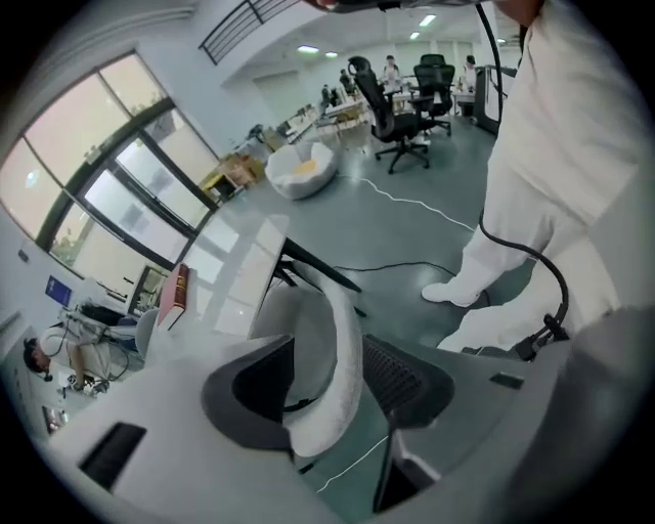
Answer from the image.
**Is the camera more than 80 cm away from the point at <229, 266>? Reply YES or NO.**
NO

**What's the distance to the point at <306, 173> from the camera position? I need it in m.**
around 1.657 m

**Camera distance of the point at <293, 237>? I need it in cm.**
around 153.2 cm

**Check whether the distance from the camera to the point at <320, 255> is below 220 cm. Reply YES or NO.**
YES

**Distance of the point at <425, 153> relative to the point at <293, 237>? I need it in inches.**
around 70.9 in

